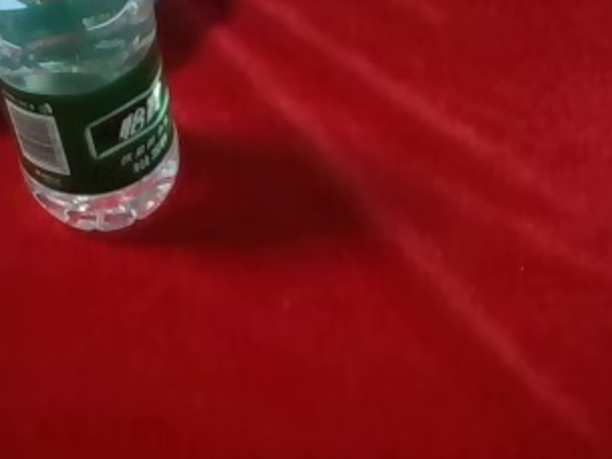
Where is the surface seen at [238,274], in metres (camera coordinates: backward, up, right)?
(-0.447, -0.017, -0.025)

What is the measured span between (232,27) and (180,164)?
0.078 metres

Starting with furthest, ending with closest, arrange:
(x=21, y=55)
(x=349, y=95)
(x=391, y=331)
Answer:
(x=349, y=95), (x=391, y=331), (x=21, y=55)

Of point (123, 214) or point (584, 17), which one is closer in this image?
point (123, 214)

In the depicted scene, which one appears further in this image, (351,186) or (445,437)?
(351,186)

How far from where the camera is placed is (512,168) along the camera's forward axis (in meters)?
0.470

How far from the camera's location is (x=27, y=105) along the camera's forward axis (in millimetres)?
405

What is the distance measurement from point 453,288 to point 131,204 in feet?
0.400

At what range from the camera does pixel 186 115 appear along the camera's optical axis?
0.495 metres

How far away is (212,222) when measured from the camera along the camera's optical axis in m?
0.462

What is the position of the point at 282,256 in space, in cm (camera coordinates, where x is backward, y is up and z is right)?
(-45.1, -1.0, -0.9)

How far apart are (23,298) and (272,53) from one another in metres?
0.149

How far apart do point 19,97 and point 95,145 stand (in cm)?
3.1

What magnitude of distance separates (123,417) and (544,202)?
0.567 ft

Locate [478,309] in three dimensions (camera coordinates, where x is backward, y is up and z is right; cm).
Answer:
(-43.4, -2.8, 6.0)

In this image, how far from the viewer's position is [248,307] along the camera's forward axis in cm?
43.9

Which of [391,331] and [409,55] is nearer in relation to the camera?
[391,331]

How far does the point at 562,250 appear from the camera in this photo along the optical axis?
1.464 feet

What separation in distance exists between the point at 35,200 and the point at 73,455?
110 millimetres

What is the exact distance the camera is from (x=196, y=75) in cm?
50.9

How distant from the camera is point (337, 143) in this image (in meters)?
0.482

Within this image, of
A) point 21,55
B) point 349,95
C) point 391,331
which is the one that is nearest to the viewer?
point 21,55

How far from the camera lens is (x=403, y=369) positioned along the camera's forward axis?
421mm
